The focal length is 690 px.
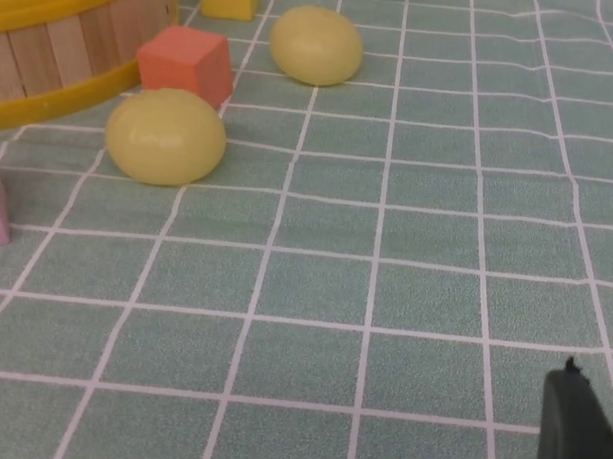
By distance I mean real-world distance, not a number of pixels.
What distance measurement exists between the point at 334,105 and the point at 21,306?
0.20 m

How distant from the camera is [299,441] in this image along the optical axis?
23.5 cm

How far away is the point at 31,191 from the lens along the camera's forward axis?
13.96 inches

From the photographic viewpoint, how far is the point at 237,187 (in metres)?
0.35

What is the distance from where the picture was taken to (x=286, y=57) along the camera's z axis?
41.9 centimetres

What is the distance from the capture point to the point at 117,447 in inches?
9.44

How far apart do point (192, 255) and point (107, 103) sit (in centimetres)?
14.5

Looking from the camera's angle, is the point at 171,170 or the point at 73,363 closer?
the point at 73,363

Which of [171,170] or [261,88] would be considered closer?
[171,170]

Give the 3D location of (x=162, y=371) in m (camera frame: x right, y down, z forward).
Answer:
(-0.053, 0.053, 0.263)

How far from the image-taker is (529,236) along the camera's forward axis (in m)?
0.31

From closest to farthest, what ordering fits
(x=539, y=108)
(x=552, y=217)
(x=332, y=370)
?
1. (x=332, y=370)
2. (x=552, y=217)
3. (x=539, y=108)

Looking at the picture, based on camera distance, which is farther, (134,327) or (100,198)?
(100,198)

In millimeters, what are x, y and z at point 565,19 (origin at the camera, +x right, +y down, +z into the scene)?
(184, -150, 488)

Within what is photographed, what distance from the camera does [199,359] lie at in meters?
0.27

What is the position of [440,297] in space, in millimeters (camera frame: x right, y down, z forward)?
(55, 28, 282)

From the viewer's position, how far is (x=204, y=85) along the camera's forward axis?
0.39 meters

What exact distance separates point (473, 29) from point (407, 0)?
64mm

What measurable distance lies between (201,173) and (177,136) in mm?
23

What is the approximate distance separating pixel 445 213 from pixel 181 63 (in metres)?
0.16

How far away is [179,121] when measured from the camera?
0.34 m

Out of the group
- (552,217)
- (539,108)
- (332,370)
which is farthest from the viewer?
(539,108)

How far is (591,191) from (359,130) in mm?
125
